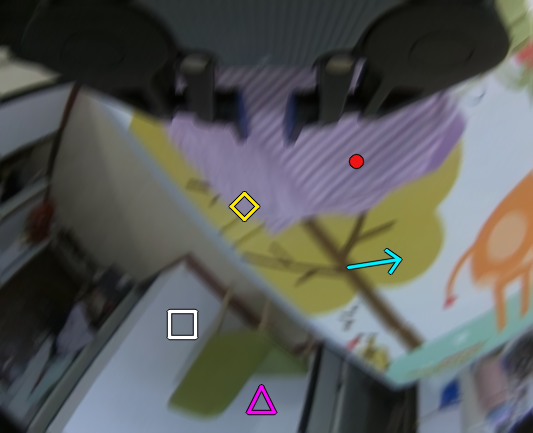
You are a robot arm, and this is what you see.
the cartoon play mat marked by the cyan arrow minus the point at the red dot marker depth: 7.0 centimetres
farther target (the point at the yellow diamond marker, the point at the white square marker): the point at the white square marker
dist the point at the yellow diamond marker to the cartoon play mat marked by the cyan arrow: 18.7 centimetres
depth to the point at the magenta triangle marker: 119.8 centimetres
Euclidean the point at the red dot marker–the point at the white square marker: 136.0 centimetres
